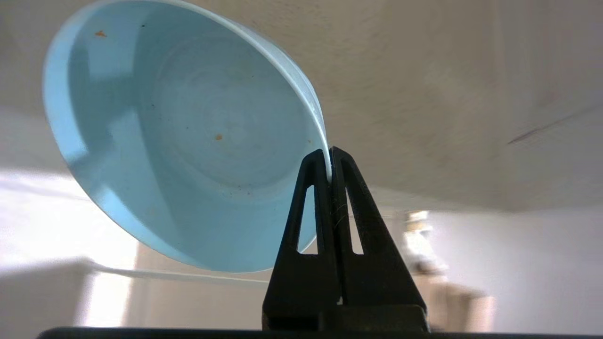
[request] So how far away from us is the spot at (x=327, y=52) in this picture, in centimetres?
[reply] Close to 35.1 cm.
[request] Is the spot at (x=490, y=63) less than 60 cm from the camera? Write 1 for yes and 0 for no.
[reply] 1
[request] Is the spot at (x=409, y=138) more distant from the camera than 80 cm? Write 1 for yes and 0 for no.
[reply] 0
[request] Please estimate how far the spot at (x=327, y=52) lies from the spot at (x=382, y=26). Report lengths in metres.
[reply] Somewhere around 0.073 m.
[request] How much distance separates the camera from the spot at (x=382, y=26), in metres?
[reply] Approximately 0.352 m.
